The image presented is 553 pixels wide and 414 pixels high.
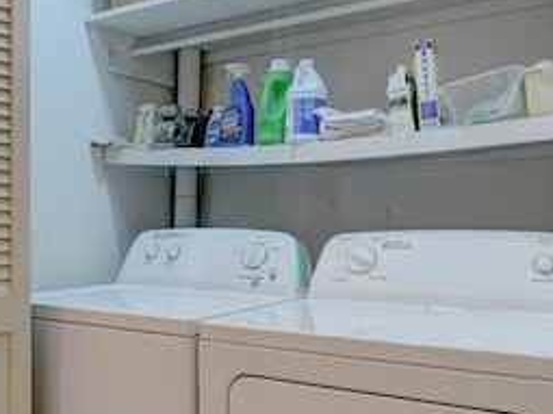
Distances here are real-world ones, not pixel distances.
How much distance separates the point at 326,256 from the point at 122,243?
0.74 metres

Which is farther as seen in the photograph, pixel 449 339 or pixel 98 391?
pixel 98 391

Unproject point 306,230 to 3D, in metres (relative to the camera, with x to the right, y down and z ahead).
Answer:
(0.09, 0.08, 2.22)

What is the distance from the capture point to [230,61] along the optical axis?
2344 mm

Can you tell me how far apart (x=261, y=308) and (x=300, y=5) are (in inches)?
38.4

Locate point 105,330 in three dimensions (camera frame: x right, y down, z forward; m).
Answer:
(-0.40, 0.28, 1.54)

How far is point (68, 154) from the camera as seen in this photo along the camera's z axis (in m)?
2.00

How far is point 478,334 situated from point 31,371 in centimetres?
105

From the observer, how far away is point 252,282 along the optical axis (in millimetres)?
1889

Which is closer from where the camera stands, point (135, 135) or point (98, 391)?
point (98, 391)

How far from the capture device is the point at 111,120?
2.16 m

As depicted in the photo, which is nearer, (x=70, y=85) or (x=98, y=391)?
(x=98, y=391)

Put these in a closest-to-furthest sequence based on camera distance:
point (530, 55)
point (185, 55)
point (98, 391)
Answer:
point (98, 391) < point (530, 55) < point (185, 55)

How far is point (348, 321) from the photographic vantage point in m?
1.41

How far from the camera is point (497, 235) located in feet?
5.27

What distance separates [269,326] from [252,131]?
90 cm

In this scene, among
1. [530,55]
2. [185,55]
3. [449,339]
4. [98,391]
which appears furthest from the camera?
[185,55]

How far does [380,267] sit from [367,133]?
1.18ft

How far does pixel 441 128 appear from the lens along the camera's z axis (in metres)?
1.70

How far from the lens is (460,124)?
1707 mm

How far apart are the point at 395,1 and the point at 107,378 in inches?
49.3

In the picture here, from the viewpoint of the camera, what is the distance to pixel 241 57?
2.33 meters

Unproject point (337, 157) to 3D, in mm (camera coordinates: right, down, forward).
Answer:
(155, -130, 1855)
